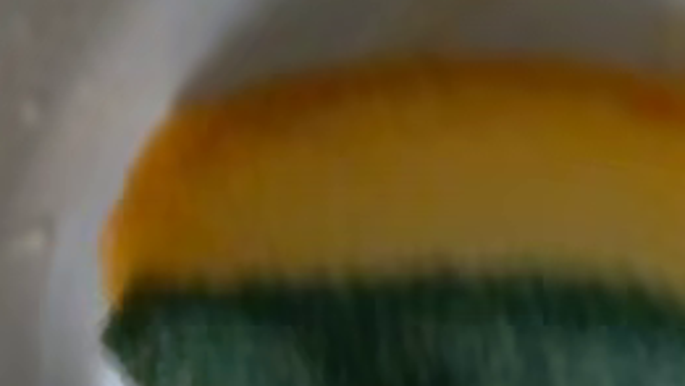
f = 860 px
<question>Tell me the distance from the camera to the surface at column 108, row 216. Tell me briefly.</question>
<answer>0.088 metres.</answer>
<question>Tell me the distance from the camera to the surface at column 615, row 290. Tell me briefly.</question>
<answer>0.077 metres.</answer>
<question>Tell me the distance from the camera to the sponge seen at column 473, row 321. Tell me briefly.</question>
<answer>0.075 metres.</answer>
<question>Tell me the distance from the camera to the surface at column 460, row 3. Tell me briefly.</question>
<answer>0.079 metres.</answer>
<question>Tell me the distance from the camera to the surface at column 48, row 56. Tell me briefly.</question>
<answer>0.080 metres.</answer>
